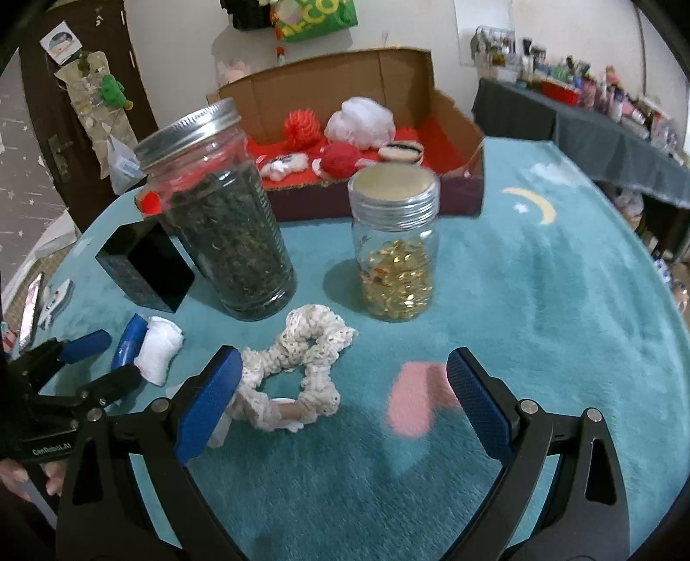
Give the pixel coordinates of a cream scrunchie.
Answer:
(298, 367)

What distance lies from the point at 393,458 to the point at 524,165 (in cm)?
34.9

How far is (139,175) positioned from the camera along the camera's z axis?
3.283 ft

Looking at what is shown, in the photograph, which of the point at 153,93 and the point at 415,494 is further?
the point at 153,93

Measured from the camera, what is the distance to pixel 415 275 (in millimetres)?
128

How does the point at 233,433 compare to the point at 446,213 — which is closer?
the point at 233,433

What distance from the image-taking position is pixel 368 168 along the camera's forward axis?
0.118 meters

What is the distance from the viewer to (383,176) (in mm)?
111

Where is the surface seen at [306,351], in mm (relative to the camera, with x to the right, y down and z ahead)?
(-18, 37, 125)

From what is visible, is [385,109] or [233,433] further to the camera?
[385,109]

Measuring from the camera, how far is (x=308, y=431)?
4.41 inches

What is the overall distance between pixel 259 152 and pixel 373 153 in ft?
0.681

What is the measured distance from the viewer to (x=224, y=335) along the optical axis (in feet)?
0.525

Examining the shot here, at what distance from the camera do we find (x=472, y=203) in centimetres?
19.2

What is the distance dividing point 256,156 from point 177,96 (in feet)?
4.458

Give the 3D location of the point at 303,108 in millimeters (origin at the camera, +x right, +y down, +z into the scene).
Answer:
(-64, -272, 371)

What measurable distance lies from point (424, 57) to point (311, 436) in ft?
1.455

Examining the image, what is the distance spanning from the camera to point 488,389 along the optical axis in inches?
2.92
